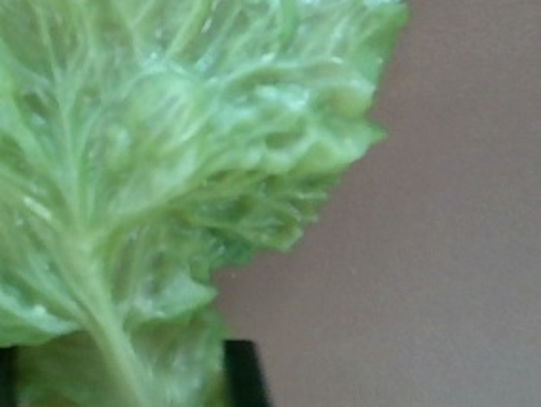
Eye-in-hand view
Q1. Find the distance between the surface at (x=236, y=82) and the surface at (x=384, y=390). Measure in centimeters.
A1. 11.6 cm.

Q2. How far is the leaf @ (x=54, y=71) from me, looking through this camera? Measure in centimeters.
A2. 11.1 cm.

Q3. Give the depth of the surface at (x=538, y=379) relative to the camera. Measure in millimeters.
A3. 216 mm.

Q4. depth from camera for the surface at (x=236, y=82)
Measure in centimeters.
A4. 11.9 cm.

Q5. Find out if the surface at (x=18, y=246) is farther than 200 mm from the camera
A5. No.

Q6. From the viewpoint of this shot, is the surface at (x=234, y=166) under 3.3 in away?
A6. No.

